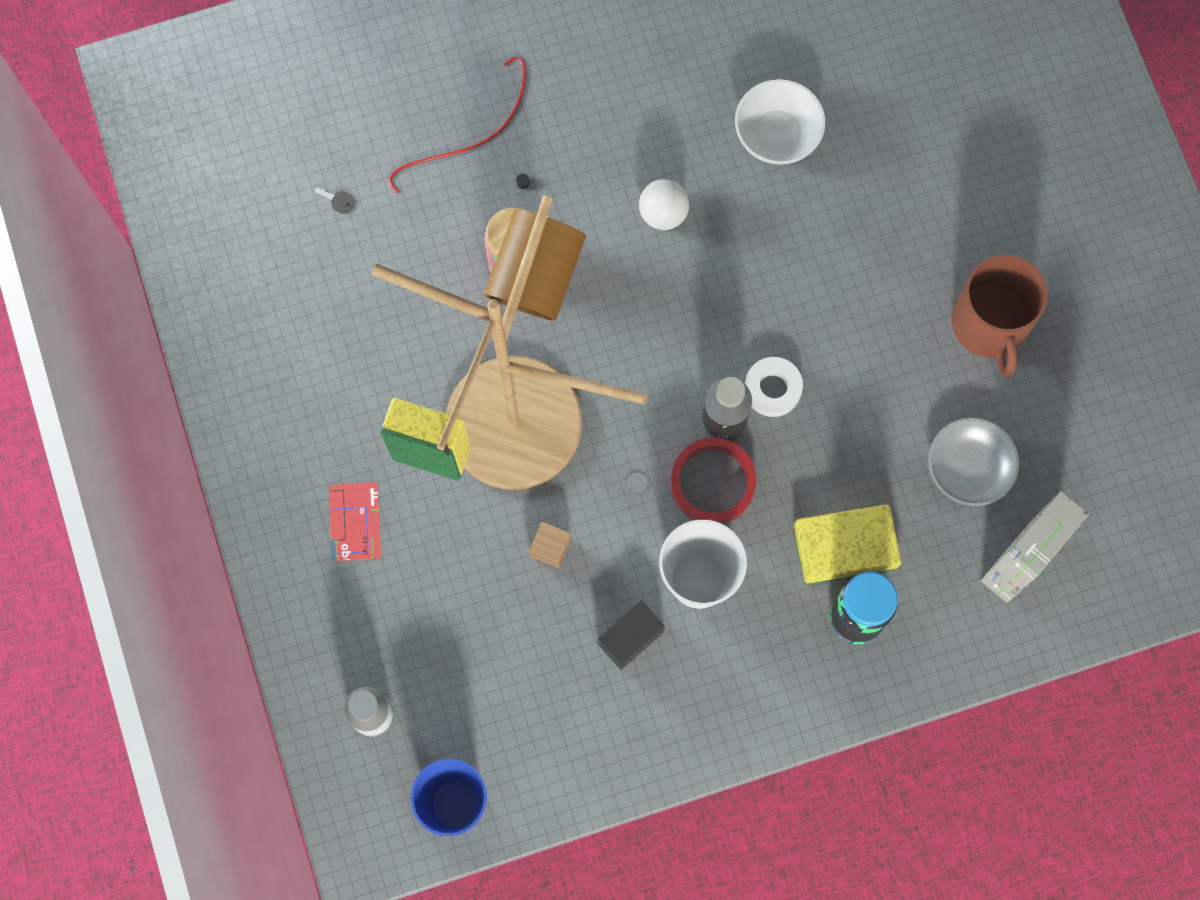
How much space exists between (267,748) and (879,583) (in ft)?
3.357

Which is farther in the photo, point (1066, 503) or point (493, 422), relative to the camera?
point (493, 422)

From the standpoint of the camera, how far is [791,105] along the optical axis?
237.7cm

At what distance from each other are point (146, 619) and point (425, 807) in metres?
0.351

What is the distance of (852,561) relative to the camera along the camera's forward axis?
7.305 feet

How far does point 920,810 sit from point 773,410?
0.822 m

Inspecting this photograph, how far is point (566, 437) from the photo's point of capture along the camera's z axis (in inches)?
89.70

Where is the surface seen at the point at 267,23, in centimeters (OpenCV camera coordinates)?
(-39.0, -50.0, 241.4)

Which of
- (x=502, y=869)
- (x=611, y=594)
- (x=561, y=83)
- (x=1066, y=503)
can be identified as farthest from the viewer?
(x=502, y=869)

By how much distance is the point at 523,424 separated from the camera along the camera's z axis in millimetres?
2282

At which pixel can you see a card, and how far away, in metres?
[354,521], 2.270 metres

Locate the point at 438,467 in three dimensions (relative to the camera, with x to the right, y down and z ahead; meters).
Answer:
(-0.155, 0.017, 1.971)

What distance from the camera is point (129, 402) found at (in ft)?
8.290

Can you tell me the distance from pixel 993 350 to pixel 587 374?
452 mm

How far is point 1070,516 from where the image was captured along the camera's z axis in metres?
2.102

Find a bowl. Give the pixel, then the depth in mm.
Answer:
(973, 462), 2280 mm

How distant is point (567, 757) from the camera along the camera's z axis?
2.208 meters

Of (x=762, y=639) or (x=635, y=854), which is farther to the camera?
(x=635, y=854)

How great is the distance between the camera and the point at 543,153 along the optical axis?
237.4 centimetres
